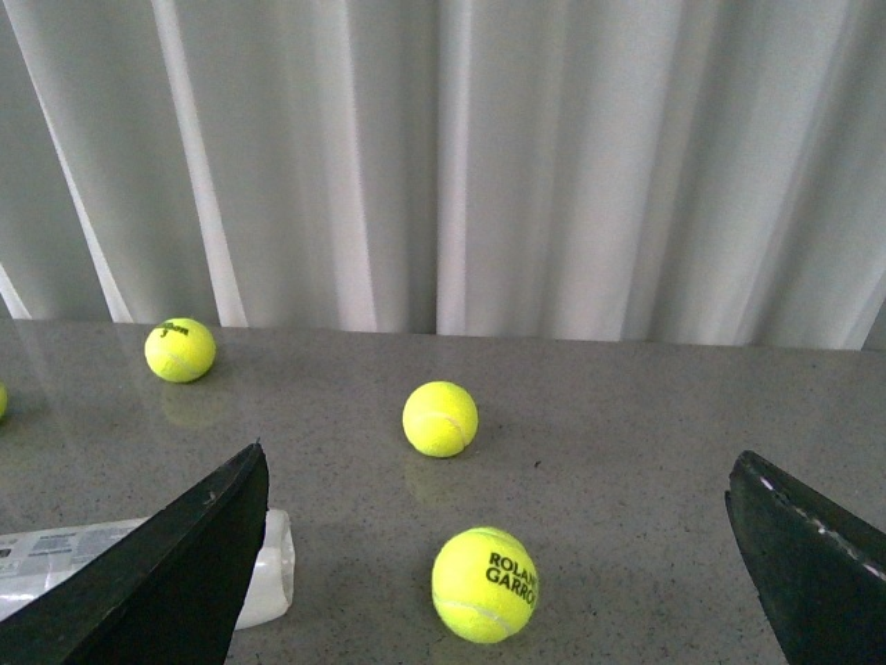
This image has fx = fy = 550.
Input: Relative to my fingertips, how far to the side is the tennis can at (x=273, y=568)?
Output: 10.8 centimeters left.
Input: In the image, to point at the tennis can at (x=273, y=568), up or down for the end effector?
Output: Needs to go down.
Input: remaining gripper advance to the tennis can at (x=273, y=568)?
Output: Close to 13.5 centimeters.
